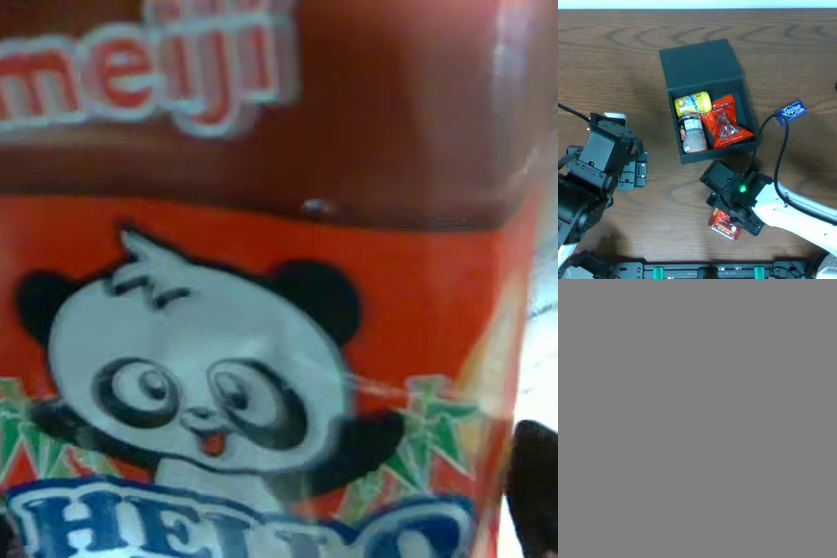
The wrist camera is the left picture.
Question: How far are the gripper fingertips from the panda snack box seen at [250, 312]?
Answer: ~6.2 cm.

